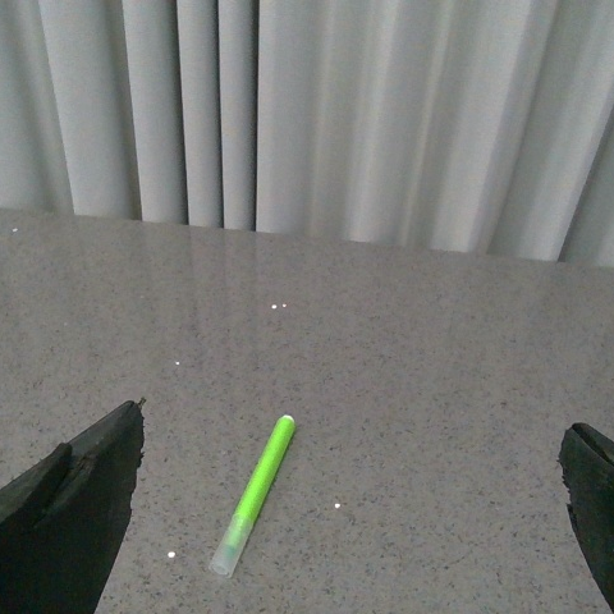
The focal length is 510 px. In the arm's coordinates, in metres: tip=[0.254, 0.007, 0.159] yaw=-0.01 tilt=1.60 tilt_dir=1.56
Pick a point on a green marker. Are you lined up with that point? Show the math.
Green marker: pixel (225, 557)
Spot straight below the gripper: below the image
Offset right in the image: about -0.050 m
Offset up in the image: about 0.128 m
Image right, in the arm's axes = (cos(yaw), sin(yaw)) = (cos(-0.01), sin(-0.01)) = (1.000, -0.010)
Image up, in the arm's axes = (-sin(yaw), cos(yaw)) = (0.010, 1.000)
Move = offset right * image right + offset up * image up = -0.050 * (1.000, -0.010) + 0.128 * (0.010, 1.000) = (-0.049, 0.129) m
New position = tip + move = (0.254, 0.007) + (-0.049, 0.129) = (0.205, 0.136) m
Distance to move = sqrt((-0.049)^2 + 0.129^2) = 0.138 m
Lined up (within 0.02 m)? 0.138 >= 0.02, so no
